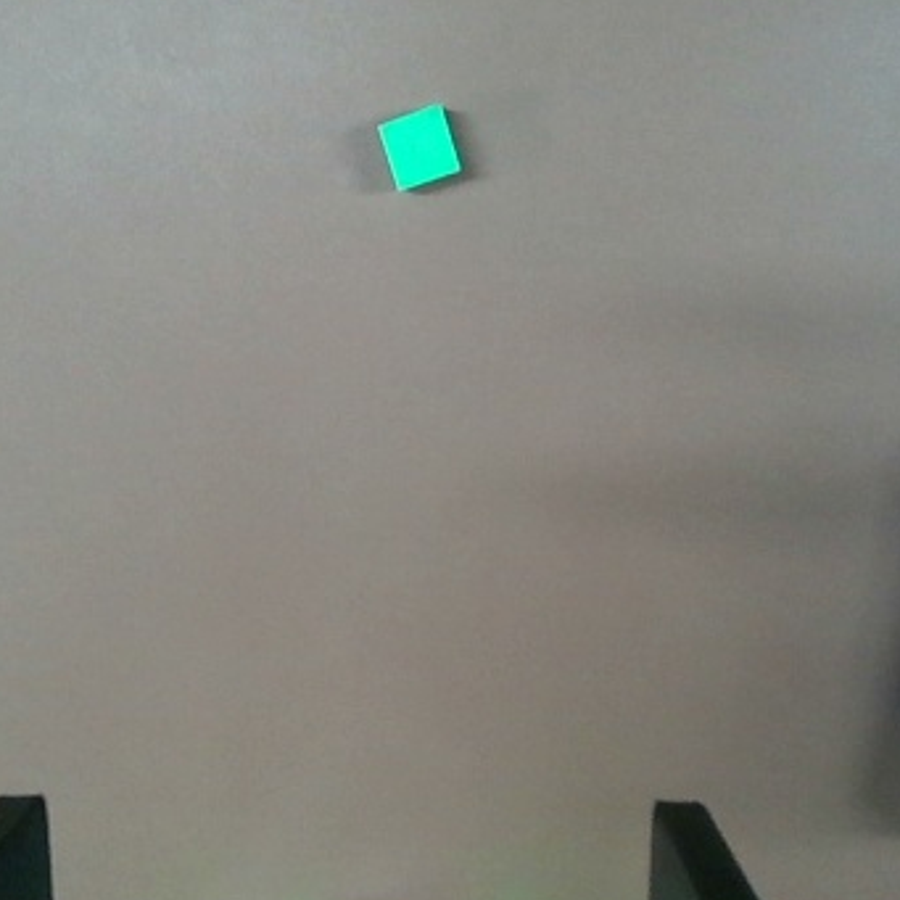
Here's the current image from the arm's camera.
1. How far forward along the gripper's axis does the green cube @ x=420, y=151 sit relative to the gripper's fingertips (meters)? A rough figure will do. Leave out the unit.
0.40
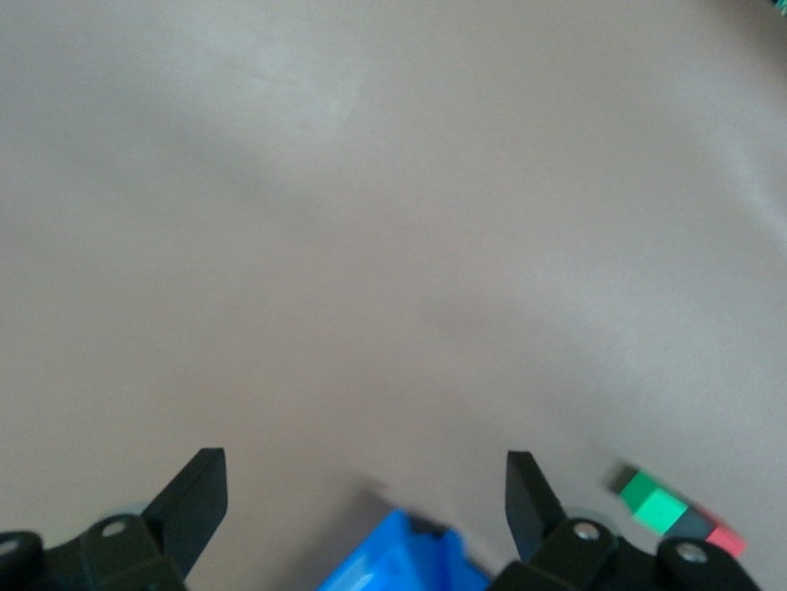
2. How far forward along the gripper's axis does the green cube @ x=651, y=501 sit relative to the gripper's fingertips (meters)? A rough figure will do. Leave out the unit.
0.26
